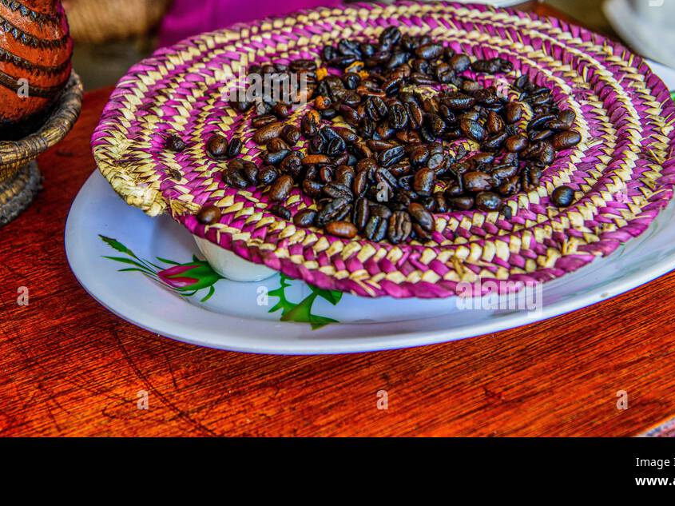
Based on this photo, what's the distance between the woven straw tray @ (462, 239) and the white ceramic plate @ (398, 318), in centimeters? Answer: ~5.9 cm.
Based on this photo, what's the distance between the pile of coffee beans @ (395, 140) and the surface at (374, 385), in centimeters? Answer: ~12.7 cm.
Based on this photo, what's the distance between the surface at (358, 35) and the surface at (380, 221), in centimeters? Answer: ~19.2 cm.
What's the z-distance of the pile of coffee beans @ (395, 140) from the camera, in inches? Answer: ~27.7 in.
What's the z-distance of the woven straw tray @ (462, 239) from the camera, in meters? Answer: ~0.635 m.
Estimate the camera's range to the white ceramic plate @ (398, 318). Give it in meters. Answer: ~0.670 m.
